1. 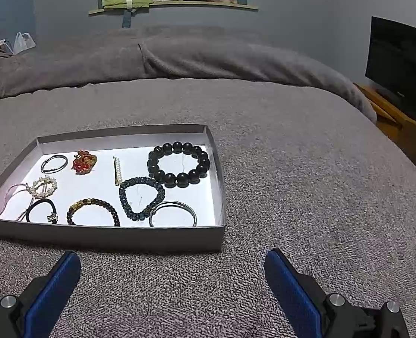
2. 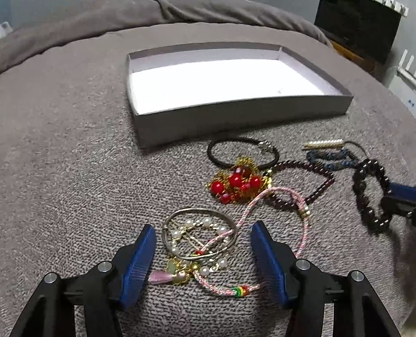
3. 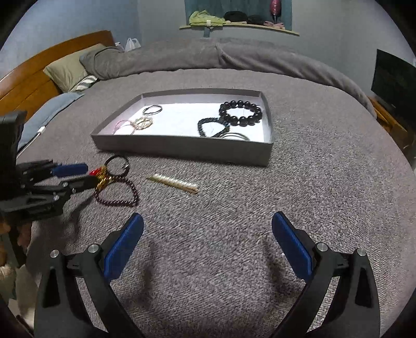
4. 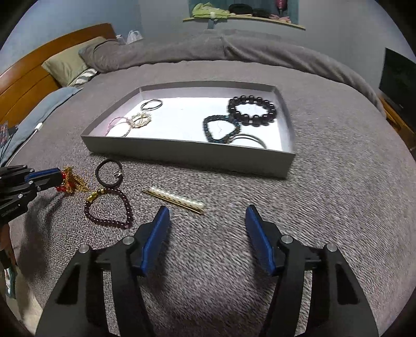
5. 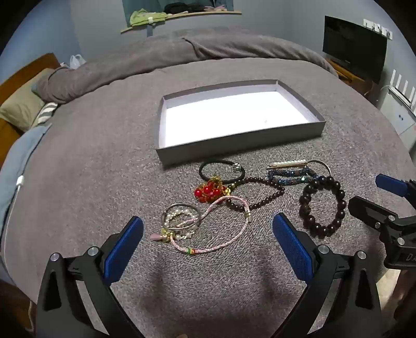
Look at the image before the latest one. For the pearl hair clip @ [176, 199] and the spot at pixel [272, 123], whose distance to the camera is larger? The spot at pixel [272, 123], I'd say.
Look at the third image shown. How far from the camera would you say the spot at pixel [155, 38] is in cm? 168.8 cm or so.
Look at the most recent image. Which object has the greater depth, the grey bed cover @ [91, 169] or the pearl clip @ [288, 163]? The grey bed cover is farther.
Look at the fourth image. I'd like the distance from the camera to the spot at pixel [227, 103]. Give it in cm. Roughly 27.0 cm from the viewpoint.
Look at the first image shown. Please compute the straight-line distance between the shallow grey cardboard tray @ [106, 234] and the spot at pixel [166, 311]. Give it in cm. Somewhere around 8.3 cm.
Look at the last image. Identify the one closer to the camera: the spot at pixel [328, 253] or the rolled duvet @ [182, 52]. Looks like the spot at pixel [328, 253].
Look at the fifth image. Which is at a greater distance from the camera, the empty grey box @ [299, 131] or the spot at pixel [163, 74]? I think the spot at pixel [163, 74].
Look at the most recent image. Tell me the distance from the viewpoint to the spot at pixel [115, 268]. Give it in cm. Roughly 6.0 cm.
